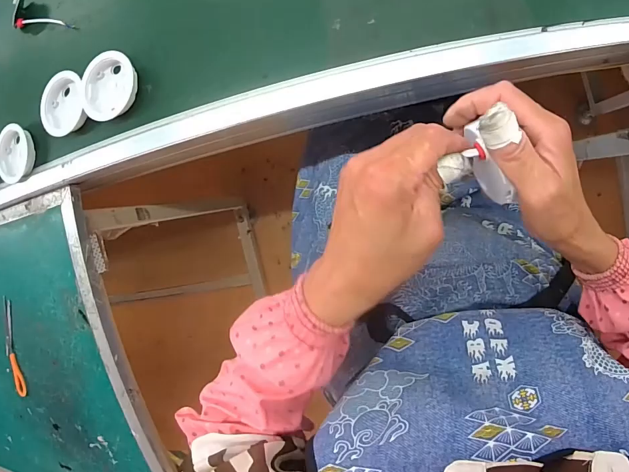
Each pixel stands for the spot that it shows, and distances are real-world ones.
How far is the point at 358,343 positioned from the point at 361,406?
0.151 meters

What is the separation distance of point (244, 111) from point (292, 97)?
45 mm

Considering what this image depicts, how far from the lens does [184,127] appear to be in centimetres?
36.0

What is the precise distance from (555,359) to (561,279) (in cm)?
15.8

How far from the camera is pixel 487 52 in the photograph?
309 millimetres

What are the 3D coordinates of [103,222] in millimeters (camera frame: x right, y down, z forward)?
(-293, -10, 513)

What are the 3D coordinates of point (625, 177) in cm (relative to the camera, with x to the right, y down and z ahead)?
(76.4, -12.0, 79.0)

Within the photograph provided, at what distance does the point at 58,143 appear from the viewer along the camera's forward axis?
0.412m

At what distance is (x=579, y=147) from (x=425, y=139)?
0.587m

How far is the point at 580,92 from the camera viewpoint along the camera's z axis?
0.861 m

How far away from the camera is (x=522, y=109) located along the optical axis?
228 millimetres

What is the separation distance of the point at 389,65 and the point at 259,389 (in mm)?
290

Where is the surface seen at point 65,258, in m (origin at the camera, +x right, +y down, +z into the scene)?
(-0.308, 0.037, 0.438)

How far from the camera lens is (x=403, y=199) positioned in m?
0.226

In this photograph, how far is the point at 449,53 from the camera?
0.318 metres

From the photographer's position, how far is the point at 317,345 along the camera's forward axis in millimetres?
275

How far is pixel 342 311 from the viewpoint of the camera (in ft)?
0.853
